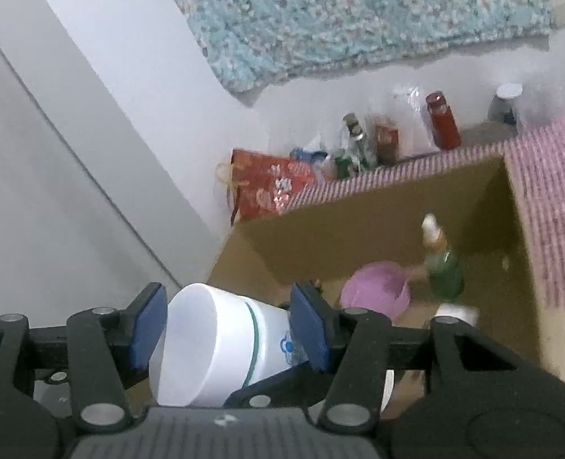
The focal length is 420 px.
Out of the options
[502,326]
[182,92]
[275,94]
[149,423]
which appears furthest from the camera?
[275,94]

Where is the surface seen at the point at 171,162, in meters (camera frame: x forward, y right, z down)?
(1.149, -0.314, -0.192)

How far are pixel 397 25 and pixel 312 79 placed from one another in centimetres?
37.7

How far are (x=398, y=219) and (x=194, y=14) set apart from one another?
1.28 m

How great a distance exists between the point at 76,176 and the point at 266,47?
0.80 metres

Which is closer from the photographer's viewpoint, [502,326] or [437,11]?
[502,326]

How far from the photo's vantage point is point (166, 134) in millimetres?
1154

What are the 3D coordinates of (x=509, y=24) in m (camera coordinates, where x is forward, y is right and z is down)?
(1.108, 0.777, -0.645)

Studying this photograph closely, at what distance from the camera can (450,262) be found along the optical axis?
0.37m

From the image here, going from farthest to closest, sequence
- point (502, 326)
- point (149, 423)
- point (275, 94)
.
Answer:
1. point (275, 94)
2. point (502, 326)
3. point (149, 423)

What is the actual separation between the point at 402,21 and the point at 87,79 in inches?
39.36

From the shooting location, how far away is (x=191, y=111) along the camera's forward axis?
127.5cm

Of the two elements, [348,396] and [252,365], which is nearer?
[348,396]

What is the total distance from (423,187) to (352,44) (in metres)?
1.10

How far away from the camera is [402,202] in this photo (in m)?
0.41

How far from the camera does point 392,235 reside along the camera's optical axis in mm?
434

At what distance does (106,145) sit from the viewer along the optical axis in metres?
1.11

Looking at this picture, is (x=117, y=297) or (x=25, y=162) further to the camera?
(x=117, y=297)

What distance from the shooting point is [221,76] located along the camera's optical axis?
1.45 meters

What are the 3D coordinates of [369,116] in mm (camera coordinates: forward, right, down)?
(1472, 325, -406)

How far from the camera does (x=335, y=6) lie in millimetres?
1236

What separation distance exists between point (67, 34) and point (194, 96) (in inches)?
19.73

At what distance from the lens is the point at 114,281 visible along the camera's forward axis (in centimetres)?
128.8
